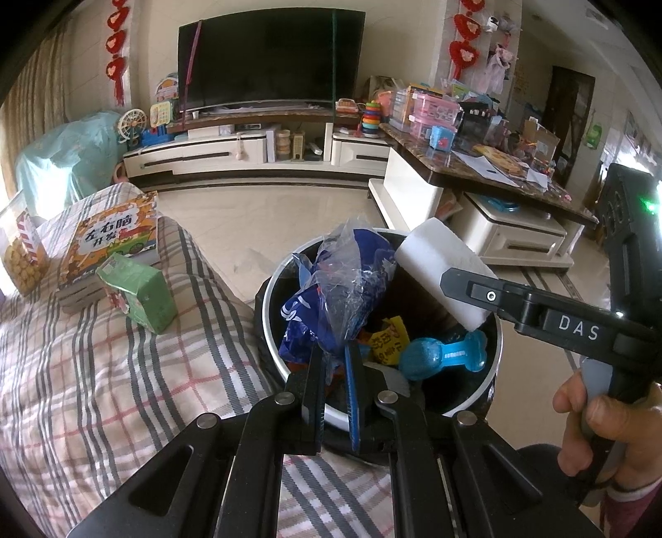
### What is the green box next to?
A stack of books

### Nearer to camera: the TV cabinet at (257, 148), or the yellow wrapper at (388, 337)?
the yellow wrapper

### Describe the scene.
A hand holds a black gripper device over an open bin filled with wrappers and other items. To the left is a plaid-covered surface with books and a green box. Behind are a television on a long low cabinet and a cluttered dark-topped counter.

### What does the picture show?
It shows a hand-held gripper above a round bin of discarded items in a home living room.

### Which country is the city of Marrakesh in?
Marrakesh is in Morocco.

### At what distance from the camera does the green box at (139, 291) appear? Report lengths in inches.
5.9 inches

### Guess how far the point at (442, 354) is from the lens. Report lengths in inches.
8.5 inches

